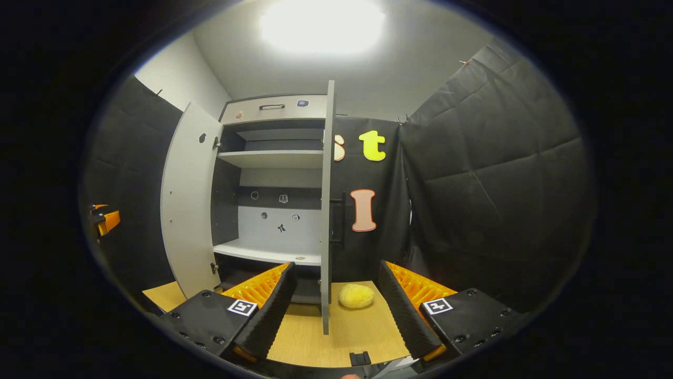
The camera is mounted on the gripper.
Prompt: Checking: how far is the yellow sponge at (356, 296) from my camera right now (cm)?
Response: 57.1 cm.

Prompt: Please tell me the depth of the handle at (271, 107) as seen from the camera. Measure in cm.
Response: It's 56.0 cm away.

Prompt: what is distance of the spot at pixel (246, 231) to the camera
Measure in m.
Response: 0.744 m.

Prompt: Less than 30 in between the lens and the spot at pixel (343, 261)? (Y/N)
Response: N

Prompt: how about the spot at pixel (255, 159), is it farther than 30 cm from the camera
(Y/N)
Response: Y

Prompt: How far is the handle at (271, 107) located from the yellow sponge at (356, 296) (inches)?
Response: Around 36.6 in.

